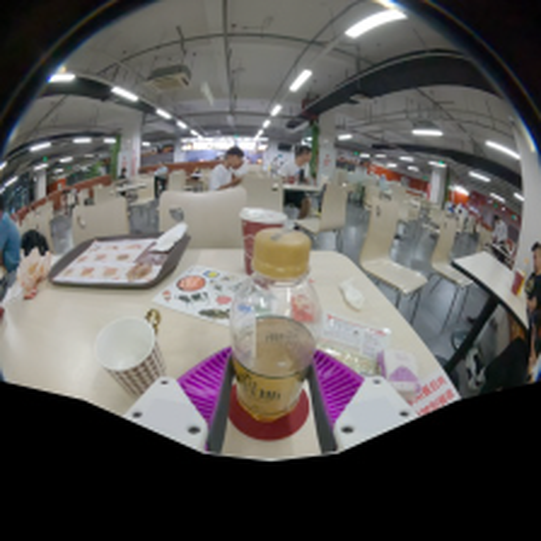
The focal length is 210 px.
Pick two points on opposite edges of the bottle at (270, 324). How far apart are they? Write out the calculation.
True span: about 4.6 cm
Opposite edges: (230, 324), (320, 324)
Apparent span = 320 - 230 = 90 px
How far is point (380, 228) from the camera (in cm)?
122.9
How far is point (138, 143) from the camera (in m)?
4.710
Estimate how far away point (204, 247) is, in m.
0.784
